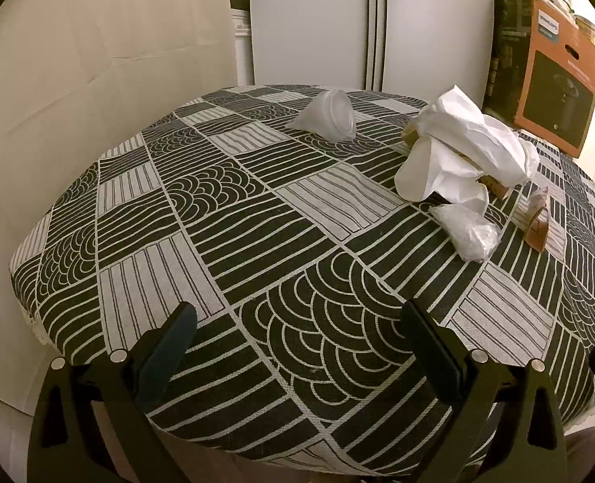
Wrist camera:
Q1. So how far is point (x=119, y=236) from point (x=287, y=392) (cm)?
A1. The actual distance between point (x=119, y=236) and point (x=287, y=392) is close to 16.4 centimetres.

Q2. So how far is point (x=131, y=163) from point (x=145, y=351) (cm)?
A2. The actual distance between point (x=131, y=163) and point (x=145, y=351) is close to 27.4 centimetres.

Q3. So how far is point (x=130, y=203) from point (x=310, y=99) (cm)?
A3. The actual distance between point (x=130, y=203) and point (x=310, y=99) is close to 35.0 centimetres.

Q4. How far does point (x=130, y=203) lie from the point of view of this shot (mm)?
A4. The camera sees point (x=130, y=203) at a depth of 187 millimetres.

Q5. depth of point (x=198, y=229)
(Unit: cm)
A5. Along the camera's viewing axis, point (x=198, y=229) is 16.2 centimetres out.

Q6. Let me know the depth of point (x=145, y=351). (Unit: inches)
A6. Seen from the camera, point (x=145, y=351) lies at a depth of 2.7 inches.

